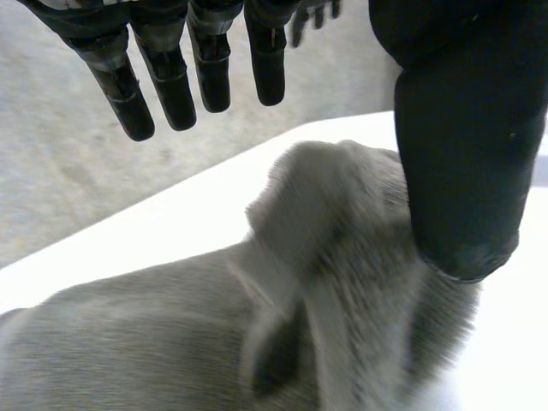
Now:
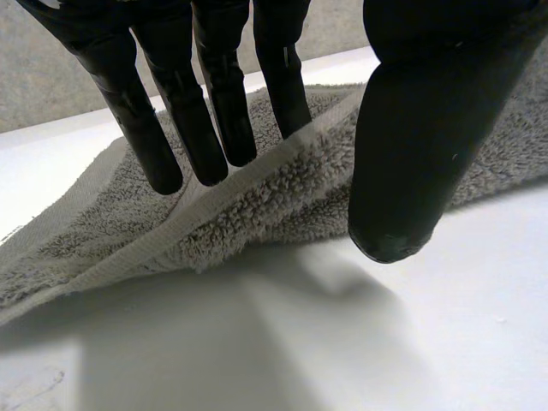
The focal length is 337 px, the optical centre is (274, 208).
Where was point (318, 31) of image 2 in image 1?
[182, 157]
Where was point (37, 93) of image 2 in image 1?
out of view
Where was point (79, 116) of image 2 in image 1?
out of view
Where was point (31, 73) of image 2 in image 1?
out of view
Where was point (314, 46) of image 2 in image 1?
[182, 170]
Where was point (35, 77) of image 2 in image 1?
out of view
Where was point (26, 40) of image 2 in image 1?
out of view
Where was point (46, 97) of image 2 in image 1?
out of view
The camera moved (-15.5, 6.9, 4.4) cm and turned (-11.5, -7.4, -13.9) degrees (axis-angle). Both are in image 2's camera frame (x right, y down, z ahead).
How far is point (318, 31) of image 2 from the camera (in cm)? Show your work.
Same point in image 1: (182, 157)
Lens distortion: small
Without the rotation = (182, 157) rotated by (11.5, 7.4, 13.9) degrees = (247, 71)
Parallax in x = 247 - 318 = -71 px
Pixels from centre = 247 - 274 = -27 px
Depth = (focal length · move right - pixels from centre · move ahead) / parallax = (337 · (-15.5) - (-27) · 4.4) / (-71) = (-5223.5 - (-118.8)) / (-71) = -5104.7 / (-71) = 71.9 cm
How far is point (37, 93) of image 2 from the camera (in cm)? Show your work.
Same point in image 1: out of view, so can't triangulate
Estimated depth ≈ 53.5 cm
